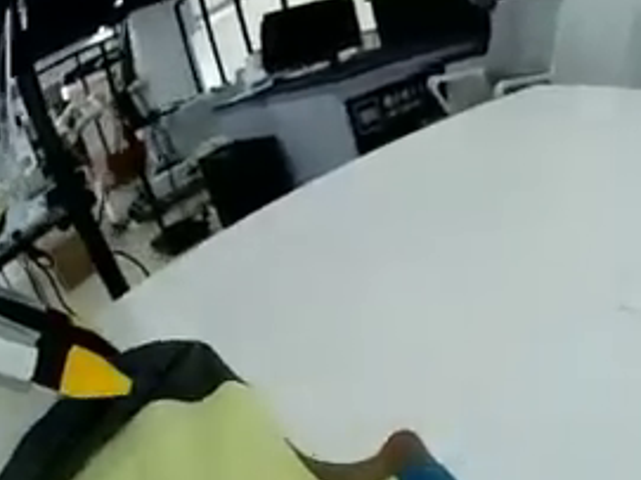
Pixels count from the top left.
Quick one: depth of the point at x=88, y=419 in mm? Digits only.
307
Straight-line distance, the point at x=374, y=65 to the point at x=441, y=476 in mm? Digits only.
2188
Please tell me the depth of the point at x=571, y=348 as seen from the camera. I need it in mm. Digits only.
232
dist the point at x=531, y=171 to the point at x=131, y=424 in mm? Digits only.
431
